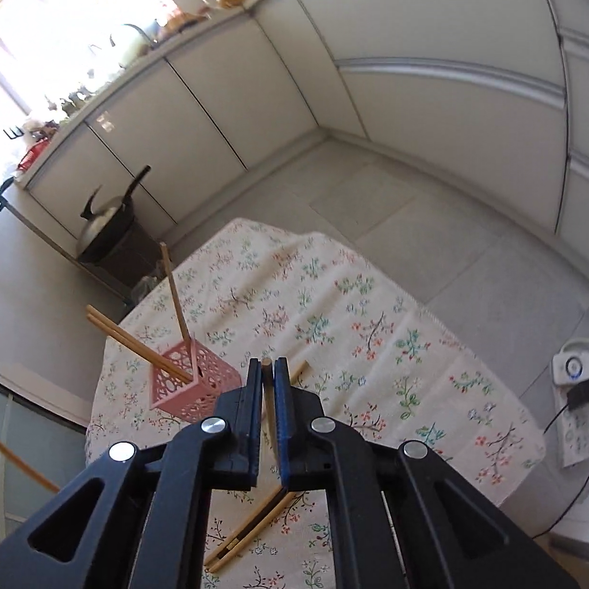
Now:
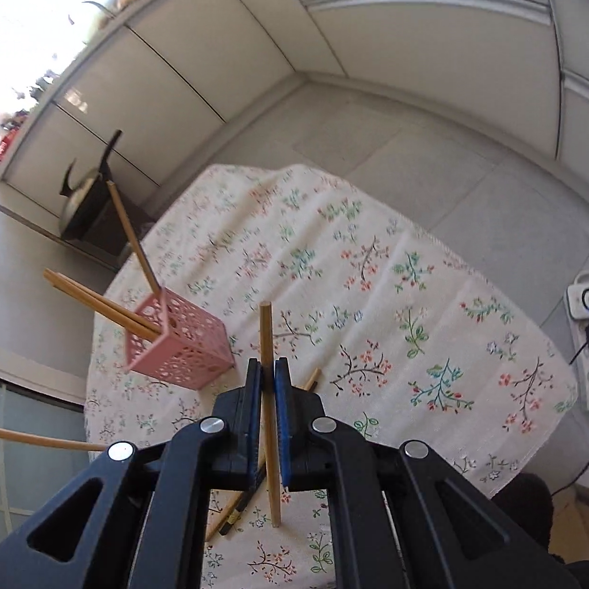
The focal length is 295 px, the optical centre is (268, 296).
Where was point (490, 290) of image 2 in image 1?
[476, 365]
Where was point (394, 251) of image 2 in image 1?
[398, 327]
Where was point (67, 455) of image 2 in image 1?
[65, 472]
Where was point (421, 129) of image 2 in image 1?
[432, 198]
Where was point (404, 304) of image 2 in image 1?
[402, 374]
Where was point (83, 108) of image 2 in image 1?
[112, 133]
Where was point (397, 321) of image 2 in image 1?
[395, 388]
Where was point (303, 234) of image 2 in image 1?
[319, 303]
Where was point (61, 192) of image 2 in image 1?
[82, 214]
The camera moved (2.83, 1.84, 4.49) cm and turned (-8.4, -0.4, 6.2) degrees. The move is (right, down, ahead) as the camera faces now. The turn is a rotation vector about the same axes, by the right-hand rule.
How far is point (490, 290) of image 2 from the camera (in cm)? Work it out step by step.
In image 1: (476, 365)
Lens distortion: too large to triangulate
Depth by eye ≈ 21.1 cm
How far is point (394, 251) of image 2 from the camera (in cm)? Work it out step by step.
In image 1: (398, 327)
Lens distortion: too large to triangulate
Depth by eye ≈ 27.3 cm
